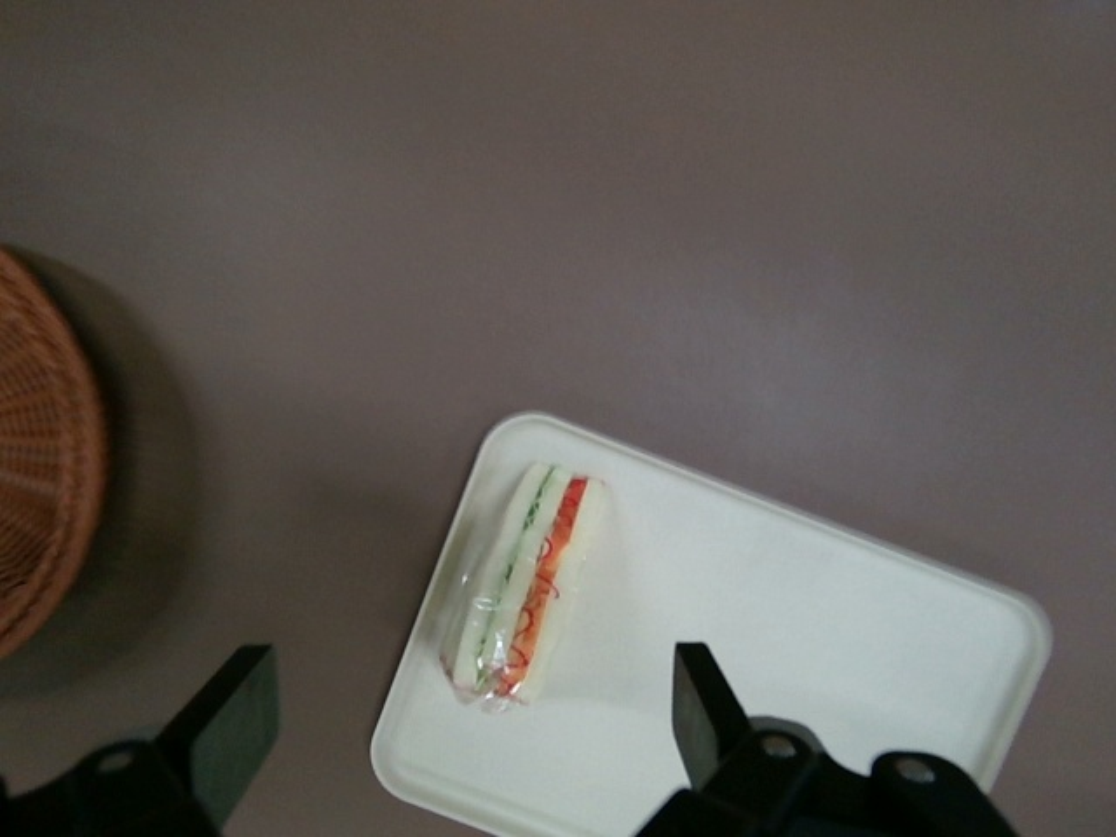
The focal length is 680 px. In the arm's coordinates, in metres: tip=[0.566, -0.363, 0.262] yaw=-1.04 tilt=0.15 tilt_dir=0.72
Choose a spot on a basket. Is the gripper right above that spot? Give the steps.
Basket: pixel (53, 414)
Going straight down, the gripper lands at: (553, 504)
Offset right in the picture: about -0.306 m
Offset up in the picture: about 0.059 m
Picture right, in the arm's axes = (cos(yaw), sin(yaw)) = (cos(-1.04), sin(-1.04)) = (0.506, -0.862)
Picture up, in the arm's axes = (-sin(yaw), cos(yaw)) = (0.862, 0.506)
Move = offset right * picture right + offset up * picture up = -0.306 * (0.506, -0.862) + 0.059 * (0.862, 0.506) = (-0.104, 0.294) m
Target = tip + move = (0.566, -0.363) + (-0.104, 0.294) = (0.462, -0.069) m
Length of the move = sqrt((-0.104)^2 + 0.294^2) = 0.312 m
Lined up (within 0.02 m)? 0.312 >= 0.02, so no
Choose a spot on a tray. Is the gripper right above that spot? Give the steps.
Tray: pixel (839, 632)
Going straight down, the gripper lands at: (553, 504)
Offset right in the picture: about 0.180 m
Offset up in the picture: about -0.084 m
Picture right, in the arm's axes = (cos(yaw), sin(yaw)) = (cos(-1.04), sin(-1.04)) = (0.506, -0.862)
Picture up, in the arm's axes = (-sin(yaw), cos(yaw)) = (0.862, 0.506)
Move = offset right * picture right + offset up * picture up = 0.180 * (0.506, -0.862) + (-0.084) * (0.862, 0.506) = (0.019, -0.198) m
Target = tip + move = (0.566, -0.363) + (0.019, -0.198) = (0.585, -0.561) m
Length of the move = sqrt(0.019^2 + (-0.198)^2) = 0.199 m
Lined up (within 0.02 m)? 0.199 >= 0.02, so no
